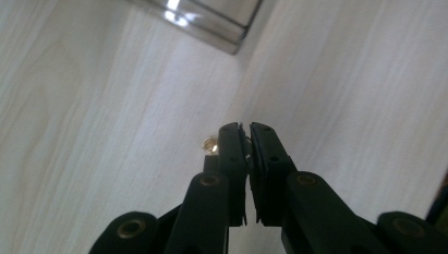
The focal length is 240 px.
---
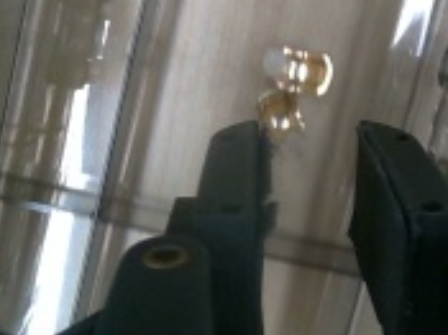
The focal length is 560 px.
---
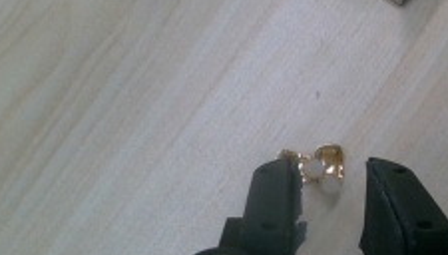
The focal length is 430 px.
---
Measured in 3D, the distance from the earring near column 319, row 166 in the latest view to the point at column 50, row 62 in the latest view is 9.9 centimeters.
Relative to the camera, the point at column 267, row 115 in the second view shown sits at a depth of 13.0 centimeters.
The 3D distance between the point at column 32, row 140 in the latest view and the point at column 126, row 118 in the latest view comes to 3.3 centimeters.
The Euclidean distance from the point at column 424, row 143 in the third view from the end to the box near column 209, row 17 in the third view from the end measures 15.8 centimeters.
